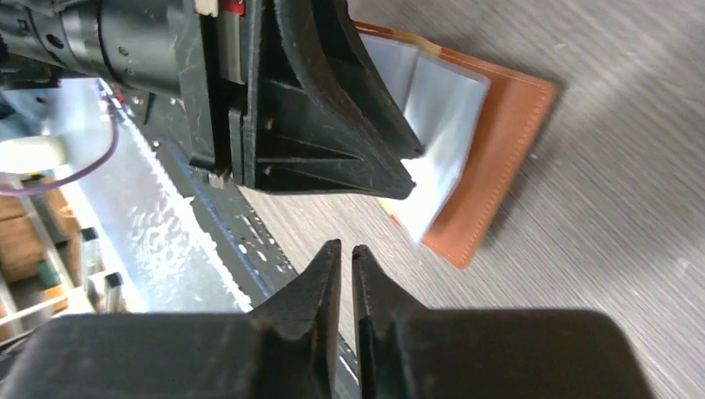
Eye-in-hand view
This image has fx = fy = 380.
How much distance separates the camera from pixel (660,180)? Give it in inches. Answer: 6.2 in
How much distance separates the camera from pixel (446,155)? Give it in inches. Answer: 7.6 in
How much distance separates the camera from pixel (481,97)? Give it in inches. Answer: 6.9 in
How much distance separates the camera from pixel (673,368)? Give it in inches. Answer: 6.8 in
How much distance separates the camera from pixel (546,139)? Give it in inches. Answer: 7.1 in
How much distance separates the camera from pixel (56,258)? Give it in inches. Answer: 129.5 in
